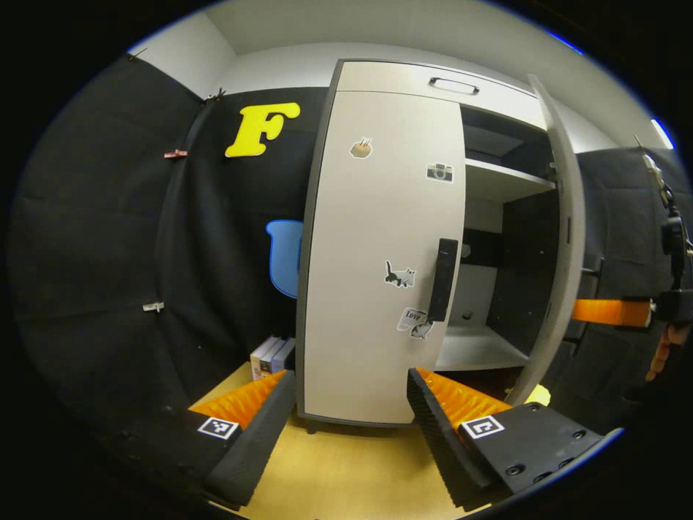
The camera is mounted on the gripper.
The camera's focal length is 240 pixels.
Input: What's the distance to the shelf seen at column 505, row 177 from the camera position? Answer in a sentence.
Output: From the lens, the shelf seen at column 505, row 177 is about 0.402m away.
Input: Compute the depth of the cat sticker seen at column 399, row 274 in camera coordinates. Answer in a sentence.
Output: Along the camera's viewing axis, the cat sticker seen at column 399, row 274 is 0.385m out.
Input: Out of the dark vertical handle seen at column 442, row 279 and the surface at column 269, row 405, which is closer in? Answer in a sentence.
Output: In this photo, of the dark vertical handle seen at column 442, row 279 and the surface at column 269, row 405, the one closer to the camera is the surface at column 269, row 405.
